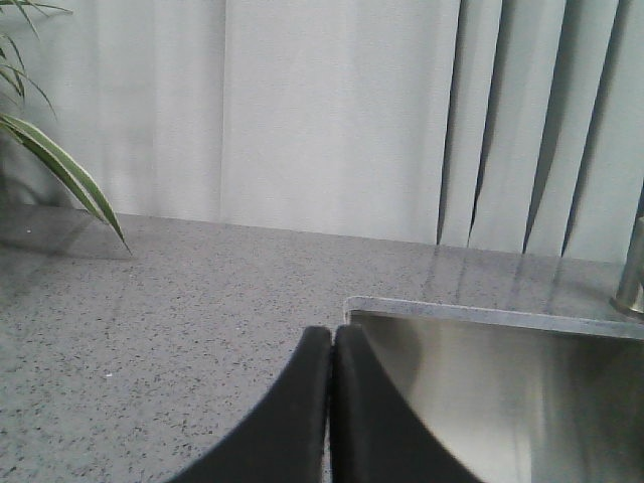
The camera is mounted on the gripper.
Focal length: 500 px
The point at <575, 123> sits 57.1 centimetres from the camera.
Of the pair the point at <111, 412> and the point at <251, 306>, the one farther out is the point at <251, 306>.
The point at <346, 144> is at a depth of 59.7 centimetres.
